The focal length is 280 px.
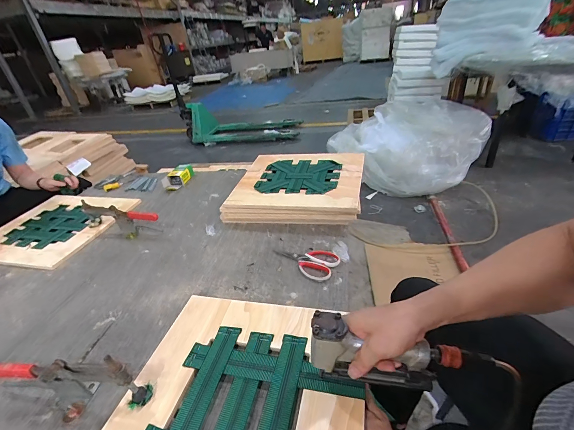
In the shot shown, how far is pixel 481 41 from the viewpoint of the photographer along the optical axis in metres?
1.638

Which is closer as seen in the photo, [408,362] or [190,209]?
[408,362]

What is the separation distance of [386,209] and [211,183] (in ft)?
3.763

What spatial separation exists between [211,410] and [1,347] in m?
0.521

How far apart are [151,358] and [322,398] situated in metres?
0.330

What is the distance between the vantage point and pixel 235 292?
67.7 cm

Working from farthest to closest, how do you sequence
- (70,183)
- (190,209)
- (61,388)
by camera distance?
1. (70,183)
2. (190,209)
3. (61,388)

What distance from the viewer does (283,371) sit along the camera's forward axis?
1.638ft

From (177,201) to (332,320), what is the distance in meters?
0.865

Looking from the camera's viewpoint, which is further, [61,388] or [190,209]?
[190,209]

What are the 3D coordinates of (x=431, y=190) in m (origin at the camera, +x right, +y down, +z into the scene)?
(0.927, -0.158, 1.805)

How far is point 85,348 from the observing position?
0.595 meters

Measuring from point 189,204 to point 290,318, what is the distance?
2.191 ft

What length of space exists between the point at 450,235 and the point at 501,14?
3.949 feet

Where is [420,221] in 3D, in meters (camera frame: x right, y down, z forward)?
(0.800, 0.041, 1.682)

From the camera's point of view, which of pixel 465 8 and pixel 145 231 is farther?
pixel 465 8

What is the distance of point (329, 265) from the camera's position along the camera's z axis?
71.8cm

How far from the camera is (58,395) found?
1.673 ft

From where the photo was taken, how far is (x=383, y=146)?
2071mm

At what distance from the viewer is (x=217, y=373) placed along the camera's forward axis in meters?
0.512

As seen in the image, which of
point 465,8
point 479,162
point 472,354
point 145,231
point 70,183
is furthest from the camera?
point 479,162

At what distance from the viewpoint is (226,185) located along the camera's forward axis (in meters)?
1.165

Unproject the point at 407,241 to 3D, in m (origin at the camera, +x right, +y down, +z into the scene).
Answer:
(0.642, 0.140, 1.499)
